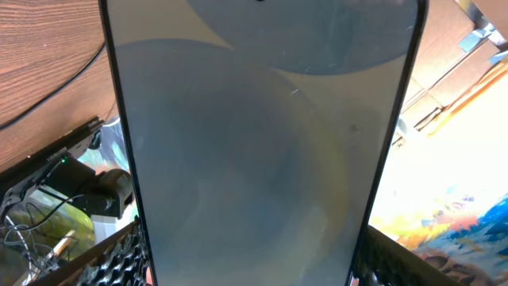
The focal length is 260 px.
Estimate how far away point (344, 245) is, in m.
0.09
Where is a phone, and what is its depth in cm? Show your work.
Position in the image: (262, 83)
Edge pixels: (126, 143), (390, 143)
Span in pixels = 390 − 126 = 264 px
True span ≈ 7.6 cm
Distance from the camera = focal length × true span ÷ span in pixels = 260 × 7.6 ÷ 264 = 7.5 cm
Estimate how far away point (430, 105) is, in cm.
83.6
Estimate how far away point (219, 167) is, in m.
0.08
